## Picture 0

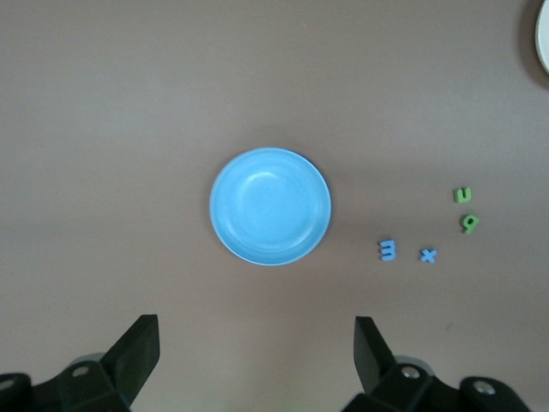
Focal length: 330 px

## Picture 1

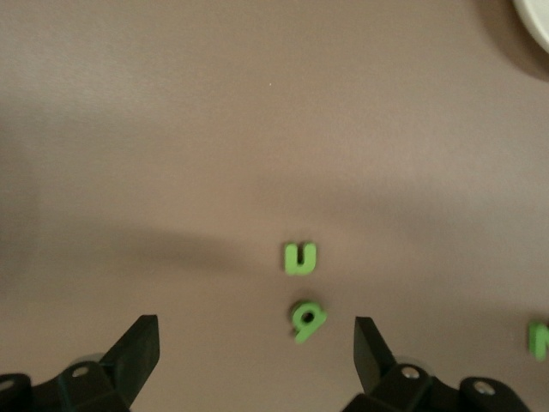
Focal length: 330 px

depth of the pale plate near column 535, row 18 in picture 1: 222mm
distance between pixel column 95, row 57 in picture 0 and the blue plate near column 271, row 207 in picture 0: 369mm
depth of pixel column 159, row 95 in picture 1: 230mm
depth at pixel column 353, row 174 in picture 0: 570mm
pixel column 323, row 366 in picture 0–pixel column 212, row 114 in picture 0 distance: 511mm
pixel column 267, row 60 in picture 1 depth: 231mm
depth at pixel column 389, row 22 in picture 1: 234mm
